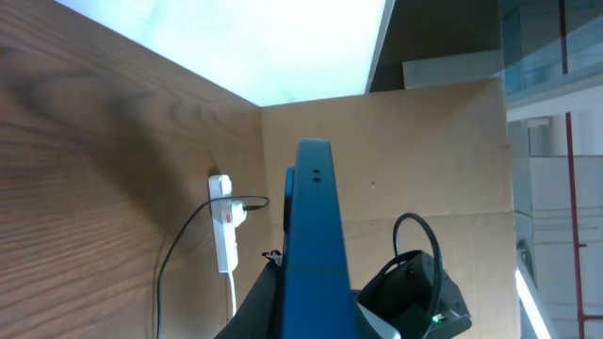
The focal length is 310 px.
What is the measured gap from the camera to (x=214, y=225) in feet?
2.083

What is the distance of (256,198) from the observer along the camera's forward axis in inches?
35.53

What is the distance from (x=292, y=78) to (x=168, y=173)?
14.51 inches

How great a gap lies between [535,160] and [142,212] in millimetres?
3392

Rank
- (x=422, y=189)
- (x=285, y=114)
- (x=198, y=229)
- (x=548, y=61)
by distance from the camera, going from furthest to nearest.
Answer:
(x=548, y=61) > (x=285, y=114) > (x=422, y=189) > (x=198, y=229)

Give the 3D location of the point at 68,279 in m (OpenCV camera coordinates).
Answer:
(-0.239, 0.111, 0.307)

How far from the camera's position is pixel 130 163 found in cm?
41.0

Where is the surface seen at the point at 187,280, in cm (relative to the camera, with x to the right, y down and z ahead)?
(-20.0, 18.9, 52.2)

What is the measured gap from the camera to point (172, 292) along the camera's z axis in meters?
0.480

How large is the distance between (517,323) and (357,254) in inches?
20.42

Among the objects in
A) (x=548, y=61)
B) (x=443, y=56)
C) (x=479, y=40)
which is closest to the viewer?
(x=479, y=40)

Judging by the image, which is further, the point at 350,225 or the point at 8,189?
the point at 350,225

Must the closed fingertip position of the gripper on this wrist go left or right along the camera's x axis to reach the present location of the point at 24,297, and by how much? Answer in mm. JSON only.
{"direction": "left", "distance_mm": 244}

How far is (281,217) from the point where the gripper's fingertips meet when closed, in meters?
0.963

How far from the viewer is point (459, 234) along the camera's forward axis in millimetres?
940

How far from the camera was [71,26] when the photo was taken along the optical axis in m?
0.333

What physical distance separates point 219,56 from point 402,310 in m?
0.480

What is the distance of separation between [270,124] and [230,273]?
0.528 m

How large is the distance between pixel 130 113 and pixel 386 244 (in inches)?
32.27

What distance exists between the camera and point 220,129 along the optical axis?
0.718m

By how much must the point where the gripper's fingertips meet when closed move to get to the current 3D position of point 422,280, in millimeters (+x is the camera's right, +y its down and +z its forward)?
(95, 54, 146)

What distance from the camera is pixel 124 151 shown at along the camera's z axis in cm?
40.0

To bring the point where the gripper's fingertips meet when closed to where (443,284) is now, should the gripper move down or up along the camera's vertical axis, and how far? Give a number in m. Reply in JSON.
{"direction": "down", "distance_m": 0.062}

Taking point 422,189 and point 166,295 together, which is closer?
point 166,295

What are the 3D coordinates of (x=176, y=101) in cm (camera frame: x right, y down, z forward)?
(-22.4, -12.1, 53.7)

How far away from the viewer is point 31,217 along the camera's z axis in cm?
27.6

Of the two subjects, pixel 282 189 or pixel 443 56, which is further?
pixel 443 56
